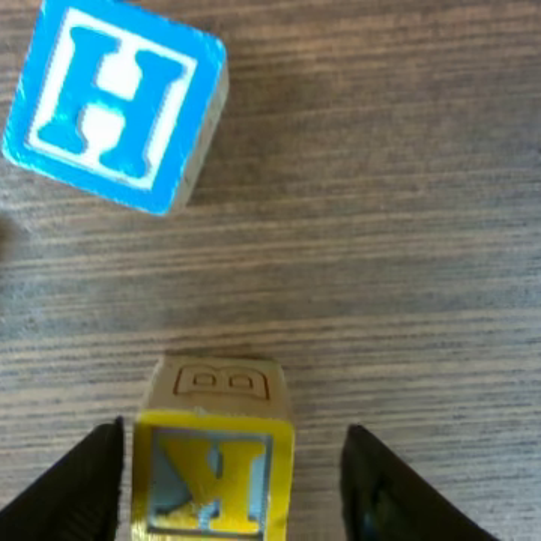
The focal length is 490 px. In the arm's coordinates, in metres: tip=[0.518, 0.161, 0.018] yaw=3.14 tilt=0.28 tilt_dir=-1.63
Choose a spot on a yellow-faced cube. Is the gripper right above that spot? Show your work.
Yellow-faced cube: pixel (206, 450)
Where the gripper would land: (231, 447)
Offset right in the image ≈ -0.005 m
Offset up in the image ≈ 0.004 m
Image right, in the arm's axes = (cos(yaw), sin(yaw)) = (cos(3.14), sin(3.14)) = (-1.000, 0.002)
Image up, in the arm's axes = (-sin(yaw), cos(yaw)) = (-0.002, -1.000)
Move = offset right · image right + offset up · image up = -0.005 · (-1.000, 0.002) + 0.004 · (-0.002, -1.000) = (0.005, -0.004) m
Target = tip + move = (0.518, 0.161) + (0.005, -0.004) = (0.523, 0.157) m
Distance to move = √(0.005² + (-0.004)²) = 0.006 m
Lined up (within 0.02 m)? 0.006 < 0.02, so yes
